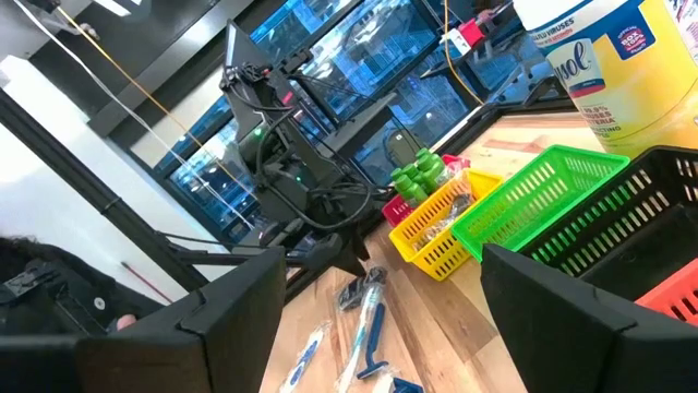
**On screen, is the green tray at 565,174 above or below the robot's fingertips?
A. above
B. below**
A.

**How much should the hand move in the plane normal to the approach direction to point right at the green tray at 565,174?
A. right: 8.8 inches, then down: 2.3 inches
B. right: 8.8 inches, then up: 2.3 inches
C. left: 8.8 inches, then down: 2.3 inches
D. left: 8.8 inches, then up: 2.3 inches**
A.

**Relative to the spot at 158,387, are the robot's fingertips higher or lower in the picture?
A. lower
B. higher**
B.

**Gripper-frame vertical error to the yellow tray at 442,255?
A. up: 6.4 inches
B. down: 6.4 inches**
B.

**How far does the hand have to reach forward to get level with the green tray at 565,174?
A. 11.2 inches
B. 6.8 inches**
A.

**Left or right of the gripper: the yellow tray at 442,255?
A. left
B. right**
B.

